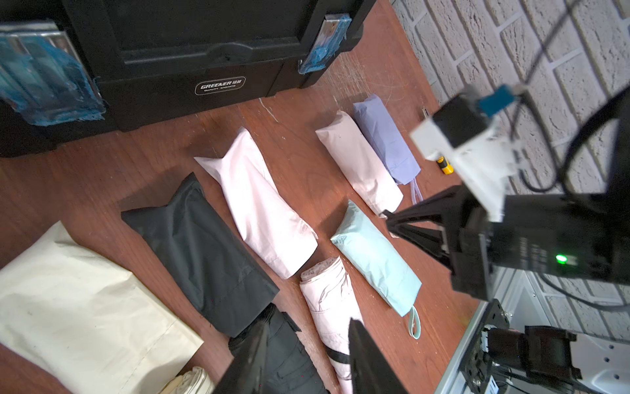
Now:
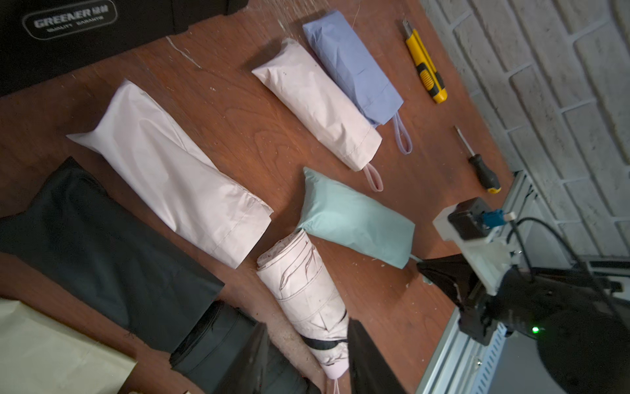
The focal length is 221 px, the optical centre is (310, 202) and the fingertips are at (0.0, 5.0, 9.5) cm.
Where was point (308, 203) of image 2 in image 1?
[347, 223]
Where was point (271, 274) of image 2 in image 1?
[314, 288]
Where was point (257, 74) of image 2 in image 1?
[318, 133]
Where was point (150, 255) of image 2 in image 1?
[233, 254]
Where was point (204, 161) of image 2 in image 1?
[276, 190]
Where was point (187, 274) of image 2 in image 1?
[256, 275]
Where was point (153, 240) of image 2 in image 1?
[236, 244]
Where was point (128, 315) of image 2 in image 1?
[203, 299]
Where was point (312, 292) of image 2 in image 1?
[343, 310]
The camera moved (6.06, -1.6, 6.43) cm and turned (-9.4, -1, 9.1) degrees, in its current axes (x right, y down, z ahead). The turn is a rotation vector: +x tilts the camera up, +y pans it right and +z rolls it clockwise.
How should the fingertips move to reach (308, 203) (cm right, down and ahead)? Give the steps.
Match in image 1: (347, 223)
Lens distortion: small
With the camera's turn undone = (347, 223) rotated by (9.4, 1, -9.1) degrees = (351, 180)
Shift in x = 351 - 308 = 43 px
Pixels from centre = 351 - 310 = 41 px
Depth = (focal length × move right - pixels from centre × move ahead) / shift = (221 × 6.06 - 41 × 6.43) / 43 = (1339.26 - 263.63) / 43 = 1075.63 / 43 = 25.0 cm
Right of the camera = (x - centre x) × depth / focal length = (308 - 310) × 25.0 / 221 = -0.2 cm
Down from the camera = (y - centre y) × depth / focal length = (203 - 202) × 25.0 / 221 = 0.1 cm
From the fingertips = (right, down, depth) - fingertips = (-0.2, 0.1, 25.0) - (0.0, 5.0, 9.5) = (-0.2, -4.9, 15.5) cm
Between the fingers? no
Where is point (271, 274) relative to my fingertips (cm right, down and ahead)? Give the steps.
Match in image 1: (314, 288)
Lens distortion: small
With the camera's turn undone = (314, 288) rotated by (9.4, 1, -9.1) degrees = (328, 247)
Shift in x = 328 - 271 = 57 px
Pixels from centre = 328 - 310 = 18 px
Depth = (focal length × move right - pixels from centre × move ahead) / shift = (221 × 6.06 - 18 × 6.43) / 57 = (1339.26 - 115.74) / 57 = 1223.52 / 57 = 21.5 cm
Right of the camera ≈ -3.8 cm
Down from the camera ≈ 6.5 cm
From the fingertips = (right, down, depth) - fingertips = (-3.8, 6.5, 21.5) - (0.0, 5.0, 9.5) = (-3.8, 1.5, 12.0) cm
Between the fingers? no
